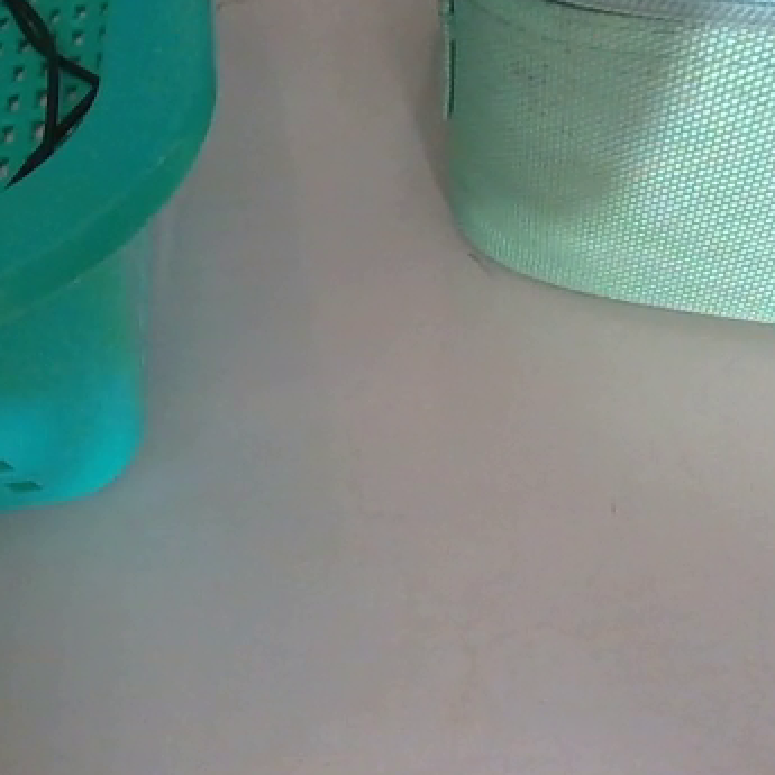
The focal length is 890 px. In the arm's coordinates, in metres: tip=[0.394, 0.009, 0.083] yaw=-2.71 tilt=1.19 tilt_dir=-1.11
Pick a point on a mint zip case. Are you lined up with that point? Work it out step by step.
Mint zip case: pixel (704, 196)
Where the gripper would land if lowered vertically: (383, 763)
Offset right in the picture: about 0.066 m
Offset up in the picture: about 0.088 m
Picture right, in the arm's axes = (cos(yaw), sin(yaw)) = (cos(-2.71), sin(-2.71)) = (-0.908, -0.418)
Picture up, in the arm's axes = (-sin(yaw), cos(yaw)) = (0.418, -0.908)
Move = offset right * picture right + offset up * picture up = 0.066 * (-0.908, -0.418) + 0.088 * (0.418, -0.908) = (-0.023, -0.107) m
Target = tip + move = (0.394, 0.009) + (-0.023, -0.107) = (0.371, -0.098) m
Distance to move = sqrt((-0.023)^2 + (-0.107)^2) = 0.109 m
Lined up (within 0.02 m)? 0.109 >= 0.02, so no
